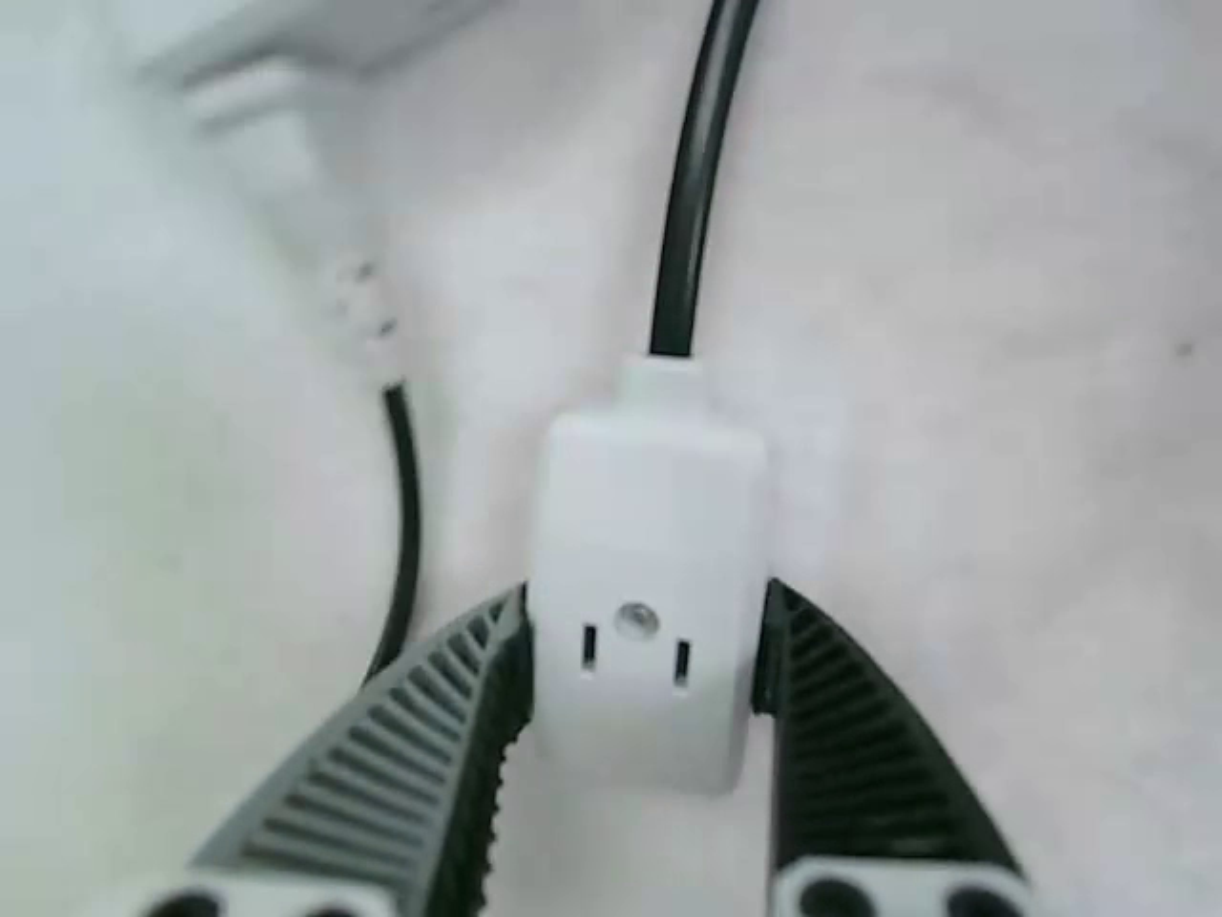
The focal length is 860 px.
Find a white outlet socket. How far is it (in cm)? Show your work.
Position in the image: (642, 535)
Edge pixels: (632, 787), (667, 358)
Size in pixels = √((667 - 632)² + (787 - 358)²) = 430 px
True size ≈ 5.3 cm
Distance = focal length · true size / size in pixels = 860 · 5.3 / 430 = 10.6 cm
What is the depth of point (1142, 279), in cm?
10.5
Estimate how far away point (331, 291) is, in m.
0.11
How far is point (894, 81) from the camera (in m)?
0.10
